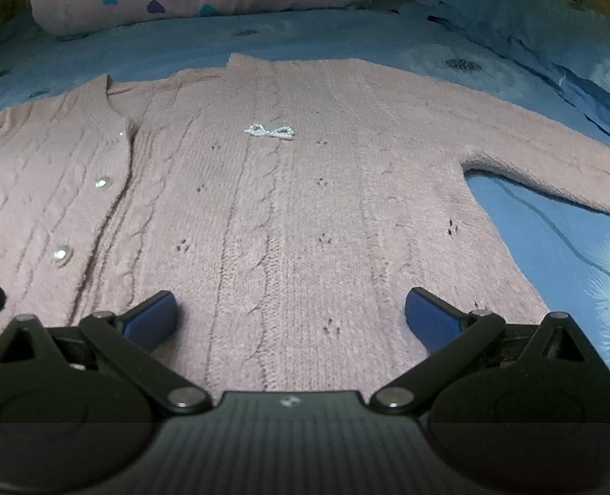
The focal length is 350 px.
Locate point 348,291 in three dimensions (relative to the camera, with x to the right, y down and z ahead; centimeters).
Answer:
(1.8, 1.9, 15.1)

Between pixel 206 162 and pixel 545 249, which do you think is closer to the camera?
pixel 545 249

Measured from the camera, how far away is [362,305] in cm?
14.5

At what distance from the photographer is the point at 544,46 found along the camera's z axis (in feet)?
1.244

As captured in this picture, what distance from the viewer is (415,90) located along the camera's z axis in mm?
290

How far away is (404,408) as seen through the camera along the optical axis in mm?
57

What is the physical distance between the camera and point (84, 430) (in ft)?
0.144

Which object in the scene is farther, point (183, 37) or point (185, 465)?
point (183, 37)

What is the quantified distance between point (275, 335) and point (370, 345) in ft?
0.120

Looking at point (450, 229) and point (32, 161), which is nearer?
point (450, 229)

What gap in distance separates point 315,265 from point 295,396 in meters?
0.102

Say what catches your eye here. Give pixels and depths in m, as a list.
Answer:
- small silver bow (277, 133): 0.240 m
- cardigan (286, 201): 0.192 m
- blue pillow (572, 58): 0.326 m

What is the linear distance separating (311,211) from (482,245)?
0.295 feet

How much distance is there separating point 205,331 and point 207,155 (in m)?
0.132

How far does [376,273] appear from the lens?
6.17 inches

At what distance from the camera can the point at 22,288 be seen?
143mm

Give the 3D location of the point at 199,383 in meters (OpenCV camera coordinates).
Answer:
(-0.037, 0.050, 0.119)

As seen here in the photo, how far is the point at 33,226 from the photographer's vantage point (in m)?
0.177
